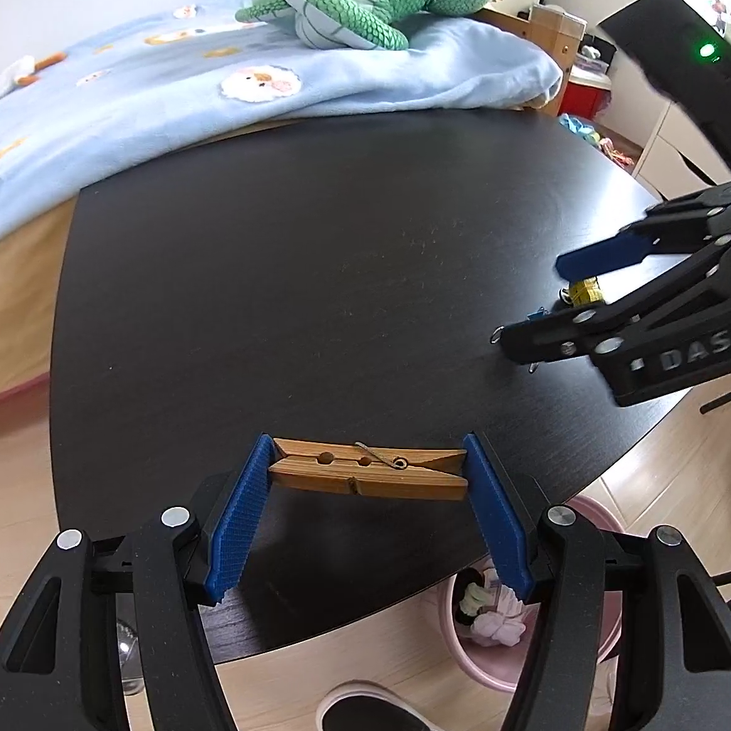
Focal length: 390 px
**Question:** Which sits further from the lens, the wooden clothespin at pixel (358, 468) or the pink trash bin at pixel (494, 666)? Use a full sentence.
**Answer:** Looking at the pink trash bin at pixel (494, 666) and the wooden clothespin at pixel (358, 468), the one further back is the pink trash bin.

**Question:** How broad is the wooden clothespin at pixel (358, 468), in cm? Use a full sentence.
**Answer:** The real-world width of the wooden clothespin at pixel (358, 468) is close to 1.4 cm.

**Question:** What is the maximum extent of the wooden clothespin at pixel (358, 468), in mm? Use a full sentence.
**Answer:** The estimated length of the wooden clothespin at pixel (358, 468) is 55 mm.

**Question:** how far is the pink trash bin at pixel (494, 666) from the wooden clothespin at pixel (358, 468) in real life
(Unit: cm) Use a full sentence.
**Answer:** The direct distance between the wooden clothespin at pixel (358, 468) and the pink trash bin at pixel (494, 666) works out to 39.4 cm.

